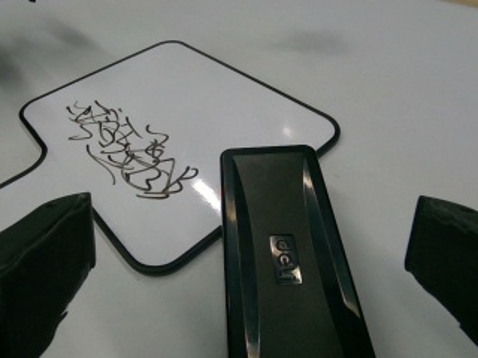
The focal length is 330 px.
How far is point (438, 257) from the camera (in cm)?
7.9
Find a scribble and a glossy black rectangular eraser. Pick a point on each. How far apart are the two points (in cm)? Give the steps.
Scribble: pixel (127, 151), depth ~ 21.7 cm
Glossy black rectangular eraser: pixel (295, 309), depth ~ 11.5 cm
Offset across the image ~ 10.9 cm
Depth offset = 21.7 - 11.5 = 10.2 cm
Straight-line distance = sqrt(offset across the image**2 + depth offset**2) = sqrt(10.9**2 + 10.2**2) = 14.9 cm
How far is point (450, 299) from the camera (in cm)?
7.7
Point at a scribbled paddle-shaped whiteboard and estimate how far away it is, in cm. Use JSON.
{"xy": [133, 129], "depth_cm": 23.2}
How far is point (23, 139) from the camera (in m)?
0.241
